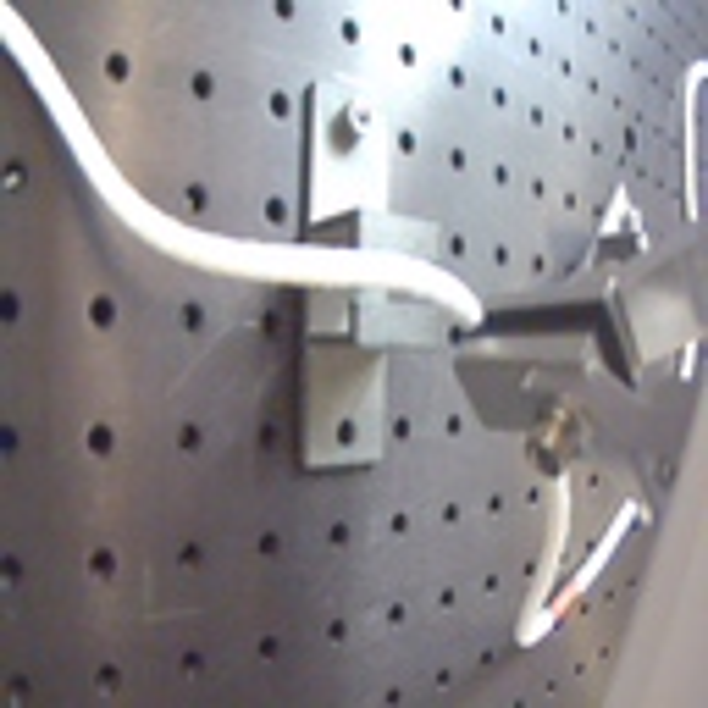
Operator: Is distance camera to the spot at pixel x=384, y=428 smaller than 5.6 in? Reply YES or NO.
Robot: NO
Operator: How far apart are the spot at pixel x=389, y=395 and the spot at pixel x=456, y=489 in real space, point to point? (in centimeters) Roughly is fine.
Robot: 4
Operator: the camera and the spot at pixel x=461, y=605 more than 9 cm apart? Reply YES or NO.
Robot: YES
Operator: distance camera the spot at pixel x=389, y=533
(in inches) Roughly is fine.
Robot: 7
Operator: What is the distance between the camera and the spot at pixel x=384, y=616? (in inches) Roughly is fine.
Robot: 7
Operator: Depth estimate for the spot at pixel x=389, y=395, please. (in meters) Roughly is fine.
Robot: 0.19
